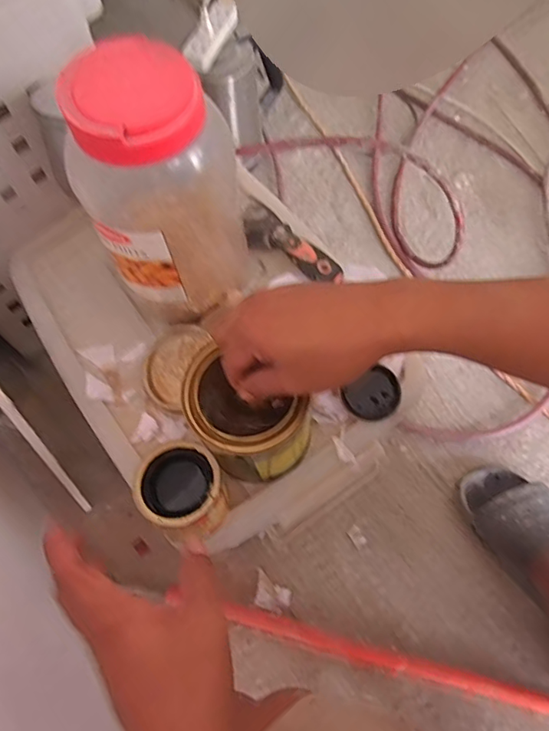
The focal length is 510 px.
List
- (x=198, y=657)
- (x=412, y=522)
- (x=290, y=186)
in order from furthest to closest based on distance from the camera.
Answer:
(x=290, y=186) > (x=412, y=522) > (x=198, y=657)

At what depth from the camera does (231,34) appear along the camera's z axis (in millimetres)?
829

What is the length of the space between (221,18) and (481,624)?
3.258ft

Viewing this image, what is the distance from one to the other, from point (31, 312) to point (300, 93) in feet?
2.623

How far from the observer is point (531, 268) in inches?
35.94

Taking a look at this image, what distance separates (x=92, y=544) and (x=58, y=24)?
62.3 cm

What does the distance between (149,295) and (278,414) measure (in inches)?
8.26

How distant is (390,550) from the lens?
2.405ft

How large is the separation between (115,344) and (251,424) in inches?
9.57

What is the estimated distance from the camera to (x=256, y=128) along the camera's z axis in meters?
0.962

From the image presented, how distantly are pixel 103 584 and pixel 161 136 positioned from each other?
309 millimetres

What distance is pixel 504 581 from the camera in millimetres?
706

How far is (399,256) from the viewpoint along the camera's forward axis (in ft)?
3.081

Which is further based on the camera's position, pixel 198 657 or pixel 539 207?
pixel 539 207

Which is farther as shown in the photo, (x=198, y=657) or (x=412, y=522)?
(x=412, y=522)

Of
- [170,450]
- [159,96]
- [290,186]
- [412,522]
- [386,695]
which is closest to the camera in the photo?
[159,96]

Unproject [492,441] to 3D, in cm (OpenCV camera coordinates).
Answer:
(33.7, 11.8, 79.2)

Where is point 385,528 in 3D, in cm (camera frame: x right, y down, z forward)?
(16.1, 23.7, 74.7)

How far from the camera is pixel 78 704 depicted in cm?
39.5

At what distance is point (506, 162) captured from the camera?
1.023 metres

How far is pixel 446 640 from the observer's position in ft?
2.225

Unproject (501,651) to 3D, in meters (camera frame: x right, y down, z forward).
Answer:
(0.296, 0.374, 0.669)

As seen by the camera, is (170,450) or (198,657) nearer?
(198,657)
